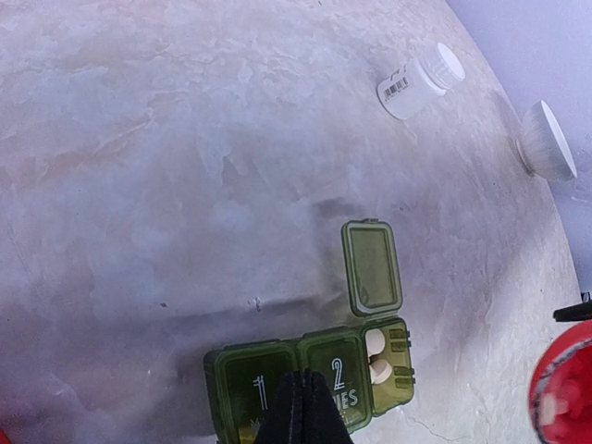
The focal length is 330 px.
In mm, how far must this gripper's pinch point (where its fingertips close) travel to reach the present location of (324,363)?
14

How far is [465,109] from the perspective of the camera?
0.307m

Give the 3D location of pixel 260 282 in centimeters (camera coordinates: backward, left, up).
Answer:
(-13.0, 1.5, -2.4)

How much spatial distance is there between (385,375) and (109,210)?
0.132 metres

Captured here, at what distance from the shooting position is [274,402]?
0.074m

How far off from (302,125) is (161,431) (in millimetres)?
155

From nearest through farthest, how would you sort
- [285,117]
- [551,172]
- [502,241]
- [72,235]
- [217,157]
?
[72,235], [217,157], [285,117], [502,241], [551,172]

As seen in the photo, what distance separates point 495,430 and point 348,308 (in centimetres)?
18.2

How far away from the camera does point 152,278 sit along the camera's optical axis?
4.25 inches

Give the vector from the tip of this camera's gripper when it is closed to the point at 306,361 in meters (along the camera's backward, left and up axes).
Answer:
(-0.008, -0.002, 0.005)

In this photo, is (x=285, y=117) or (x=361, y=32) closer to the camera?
(x=285, y=117)

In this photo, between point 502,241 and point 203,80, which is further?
point 502,241

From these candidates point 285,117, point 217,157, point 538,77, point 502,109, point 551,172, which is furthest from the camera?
point 538,77

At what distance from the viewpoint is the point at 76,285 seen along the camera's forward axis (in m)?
0.093

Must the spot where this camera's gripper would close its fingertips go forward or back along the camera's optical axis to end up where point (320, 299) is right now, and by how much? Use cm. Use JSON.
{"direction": "forward", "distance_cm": 4.8}

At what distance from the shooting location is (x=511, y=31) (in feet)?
1.512

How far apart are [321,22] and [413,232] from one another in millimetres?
167

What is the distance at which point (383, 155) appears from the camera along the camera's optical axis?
197 millimetres

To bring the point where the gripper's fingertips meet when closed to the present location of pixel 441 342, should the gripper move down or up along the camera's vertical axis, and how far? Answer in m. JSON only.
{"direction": "down", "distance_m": 0.022}

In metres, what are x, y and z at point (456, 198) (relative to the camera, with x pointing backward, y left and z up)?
(-0.232, -0.123, 0.019)

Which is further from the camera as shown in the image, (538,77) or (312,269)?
(538,77)

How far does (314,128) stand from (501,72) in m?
0.570

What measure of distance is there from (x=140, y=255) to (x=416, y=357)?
148 millimetres

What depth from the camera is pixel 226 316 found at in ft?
0.387

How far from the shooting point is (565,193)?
1.556ft

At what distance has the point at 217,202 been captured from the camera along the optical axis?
0.131m

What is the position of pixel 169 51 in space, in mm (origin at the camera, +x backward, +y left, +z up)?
(-139, 63, 85)
